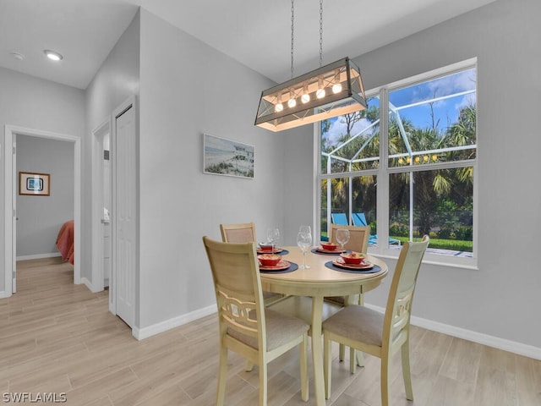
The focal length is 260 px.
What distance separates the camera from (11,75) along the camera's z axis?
10.8ft

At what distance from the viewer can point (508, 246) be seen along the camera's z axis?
7.04 feet

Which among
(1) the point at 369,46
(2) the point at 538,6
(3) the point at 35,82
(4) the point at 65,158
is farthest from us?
(4) the point at 65,158

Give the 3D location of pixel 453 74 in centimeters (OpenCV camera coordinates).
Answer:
(183, -128, 257)

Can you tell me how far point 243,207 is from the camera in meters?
3.30

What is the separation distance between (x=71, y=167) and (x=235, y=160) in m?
4.95

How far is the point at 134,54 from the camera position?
241 centimetres

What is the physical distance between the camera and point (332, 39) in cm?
279

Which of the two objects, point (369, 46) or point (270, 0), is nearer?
point (270, 0)

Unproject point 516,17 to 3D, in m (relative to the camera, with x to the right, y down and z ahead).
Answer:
(2.05, -1.54, 2.14)

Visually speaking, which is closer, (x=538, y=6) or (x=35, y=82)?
(x=538, y=6)

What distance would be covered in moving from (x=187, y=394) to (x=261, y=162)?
2.64 m

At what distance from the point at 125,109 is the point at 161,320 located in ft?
6.90

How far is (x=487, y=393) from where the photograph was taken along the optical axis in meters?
1.64

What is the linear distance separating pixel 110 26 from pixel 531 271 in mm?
4362

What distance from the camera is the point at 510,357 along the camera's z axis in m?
2.04

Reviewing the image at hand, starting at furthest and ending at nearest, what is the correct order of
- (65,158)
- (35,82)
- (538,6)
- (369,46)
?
(65,158) → (35,82) → (369,46) → (538,6)

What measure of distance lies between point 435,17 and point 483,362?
3.02 metres

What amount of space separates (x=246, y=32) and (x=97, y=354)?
10.7 ft

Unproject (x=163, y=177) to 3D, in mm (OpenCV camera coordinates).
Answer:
(-1036, -250, 2494)

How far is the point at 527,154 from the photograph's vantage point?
6.85 ft

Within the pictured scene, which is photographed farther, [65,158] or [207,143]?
[65,158]

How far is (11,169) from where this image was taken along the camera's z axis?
3.31 meters
